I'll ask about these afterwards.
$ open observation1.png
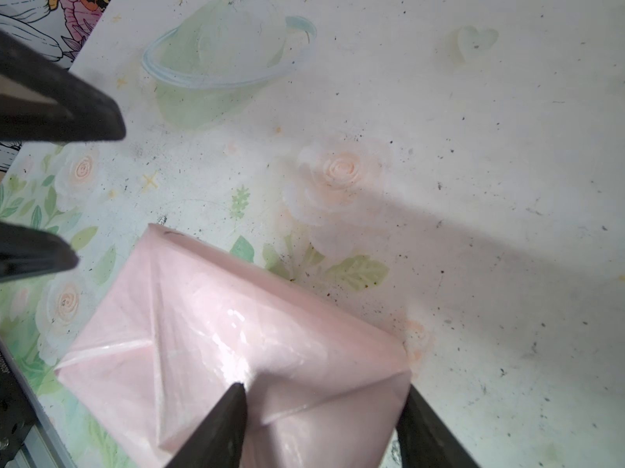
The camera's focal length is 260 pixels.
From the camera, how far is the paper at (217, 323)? 4.1in, roughly.
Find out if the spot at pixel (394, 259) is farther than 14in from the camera Nope
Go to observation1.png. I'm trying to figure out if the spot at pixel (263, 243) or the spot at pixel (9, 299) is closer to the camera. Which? The nearer one is the spot at pixel (263, 243).
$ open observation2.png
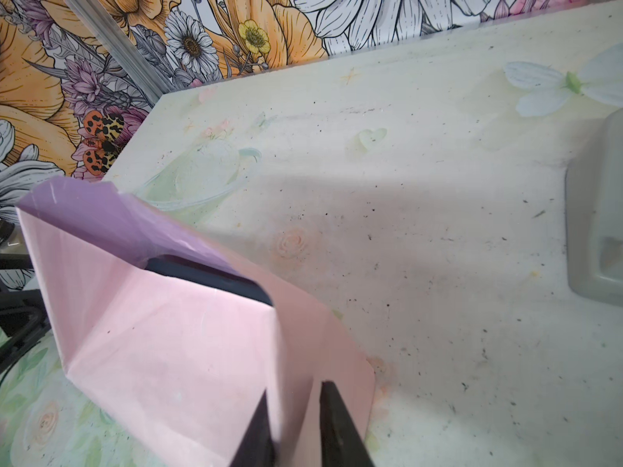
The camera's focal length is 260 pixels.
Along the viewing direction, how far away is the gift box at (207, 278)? About 5.3in from the camera.
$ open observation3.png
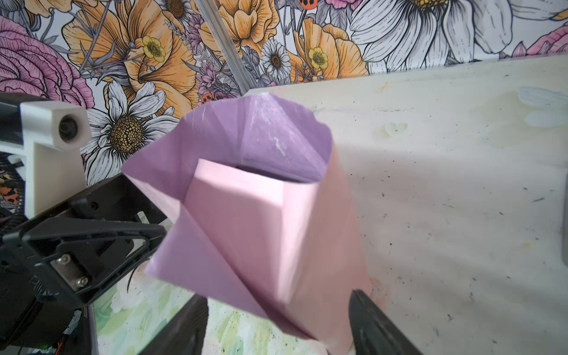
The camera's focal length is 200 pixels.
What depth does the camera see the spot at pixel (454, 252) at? It's roughly 7.7in from the lens.
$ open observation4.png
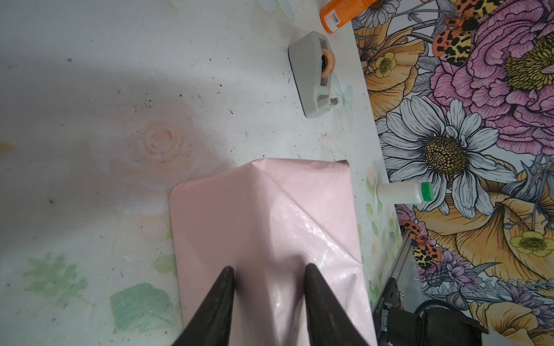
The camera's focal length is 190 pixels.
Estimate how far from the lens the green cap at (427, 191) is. 16.9in, roughly.
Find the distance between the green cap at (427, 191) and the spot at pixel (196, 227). Best guess: 19.6in.
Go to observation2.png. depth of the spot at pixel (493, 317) It's 7.8in away.
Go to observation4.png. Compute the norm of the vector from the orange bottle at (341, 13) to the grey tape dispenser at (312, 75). Somewhere around 7.8in.
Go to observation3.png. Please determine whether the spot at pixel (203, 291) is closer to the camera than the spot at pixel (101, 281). Yep
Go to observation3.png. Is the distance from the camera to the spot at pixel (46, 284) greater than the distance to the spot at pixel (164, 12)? Nope
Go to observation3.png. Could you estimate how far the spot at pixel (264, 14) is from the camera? Close to 22.7in.
